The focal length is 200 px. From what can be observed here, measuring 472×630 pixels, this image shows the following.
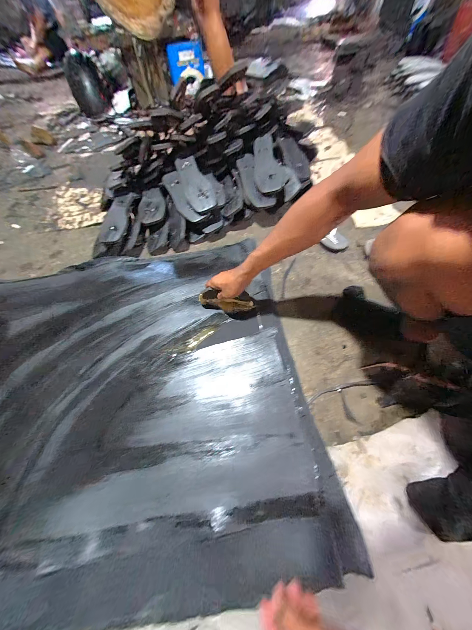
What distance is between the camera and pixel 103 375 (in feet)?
1.680

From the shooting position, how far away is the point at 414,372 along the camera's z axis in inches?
18.62

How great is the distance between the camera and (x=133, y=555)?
33.6cm

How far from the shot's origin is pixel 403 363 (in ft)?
1.589

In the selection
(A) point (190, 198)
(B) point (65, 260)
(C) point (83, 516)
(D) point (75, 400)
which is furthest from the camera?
(B) point (65, 260)

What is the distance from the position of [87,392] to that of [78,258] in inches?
20.47

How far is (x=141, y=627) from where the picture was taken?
1.000 ft

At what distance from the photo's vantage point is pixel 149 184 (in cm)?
82.6

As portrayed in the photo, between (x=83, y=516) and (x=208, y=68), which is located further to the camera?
(x=208, y=68)

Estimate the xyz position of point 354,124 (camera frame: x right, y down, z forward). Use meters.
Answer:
(0.653, -1.051, 1.103)

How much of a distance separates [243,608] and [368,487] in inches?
10.97

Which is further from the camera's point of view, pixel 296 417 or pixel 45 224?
pixel 45 224

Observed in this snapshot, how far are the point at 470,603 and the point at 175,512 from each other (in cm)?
48.0

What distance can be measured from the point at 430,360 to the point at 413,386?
7.8cm

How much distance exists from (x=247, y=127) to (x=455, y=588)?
1176mm

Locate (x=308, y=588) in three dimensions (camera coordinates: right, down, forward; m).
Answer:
(0.112, 0.420, 0.307)

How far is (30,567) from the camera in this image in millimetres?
337

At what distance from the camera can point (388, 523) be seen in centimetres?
35.0

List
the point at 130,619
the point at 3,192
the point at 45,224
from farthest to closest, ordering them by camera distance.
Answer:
the point at 3,192 → the point at 45,224 → the point at 130,619

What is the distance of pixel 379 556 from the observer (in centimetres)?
33.3

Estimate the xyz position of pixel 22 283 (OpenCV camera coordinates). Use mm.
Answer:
(-727, -107, 679)

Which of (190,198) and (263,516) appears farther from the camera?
(190,198)

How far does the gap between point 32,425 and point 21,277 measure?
0.553 metres
